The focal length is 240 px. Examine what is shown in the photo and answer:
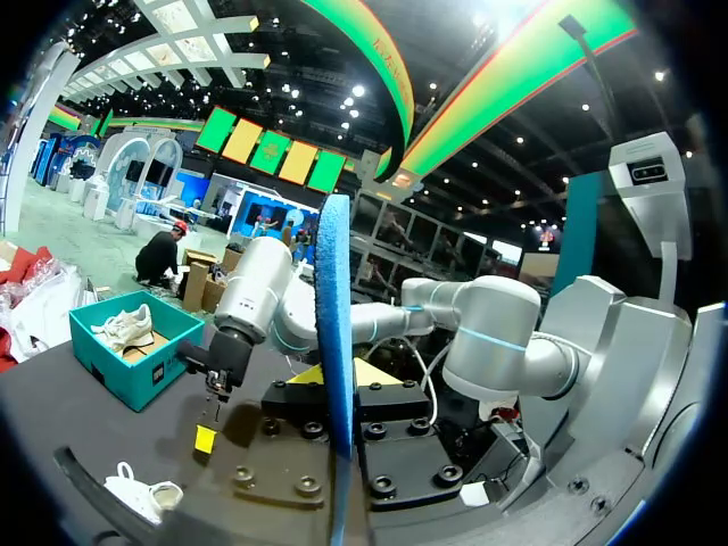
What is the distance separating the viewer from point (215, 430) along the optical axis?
412 millimetres

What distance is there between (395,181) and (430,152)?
153.1 cm

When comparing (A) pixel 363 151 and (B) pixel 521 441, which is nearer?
(B) pixel 521 441

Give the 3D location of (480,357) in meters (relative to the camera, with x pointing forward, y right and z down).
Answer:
(0.281, 0.169, 0.116)

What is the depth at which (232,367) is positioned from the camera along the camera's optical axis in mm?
284

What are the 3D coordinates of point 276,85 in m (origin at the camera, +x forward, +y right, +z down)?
(4.490, -1.992, -4.701)

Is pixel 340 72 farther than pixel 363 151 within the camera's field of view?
No

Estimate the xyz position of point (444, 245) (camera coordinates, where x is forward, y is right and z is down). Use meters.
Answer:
(2.330, 0.897, -0.276)

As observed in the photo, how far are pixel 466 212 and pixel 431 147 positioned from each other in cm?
259.3

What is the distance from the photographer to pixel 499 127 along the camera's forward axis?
3823 mm

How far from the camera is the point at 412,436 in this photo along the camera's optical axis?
66 millimetres

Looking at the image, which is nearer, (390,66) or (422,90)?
(390,66)

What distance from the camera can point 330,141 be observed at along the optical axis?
636.2 cm

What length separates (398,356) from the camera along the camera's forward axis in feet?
8.203

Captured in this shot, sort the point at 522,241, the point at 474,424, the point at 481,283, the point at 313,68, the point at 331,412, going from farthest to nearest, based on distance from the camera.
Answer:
the point at 522,241, the point at 313,68, the point at 474,424, the point at 481,283, the point at 331,412

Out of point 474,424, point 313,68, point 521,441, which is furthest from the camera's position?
point 313,68

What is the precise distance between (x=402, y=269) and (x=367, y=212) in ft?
2.107

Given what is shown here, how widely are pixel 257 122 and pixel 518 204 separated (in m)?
8.136

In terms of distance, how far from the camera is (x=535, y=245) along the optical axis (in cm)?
604.3

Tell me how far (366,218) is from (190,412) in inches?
81.62

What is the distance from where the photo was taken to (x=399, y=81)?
3242 mm

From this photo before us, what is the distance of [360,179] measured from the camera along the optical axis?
6.495 metres

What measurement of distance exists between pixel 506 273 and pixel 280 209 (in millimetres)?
6817
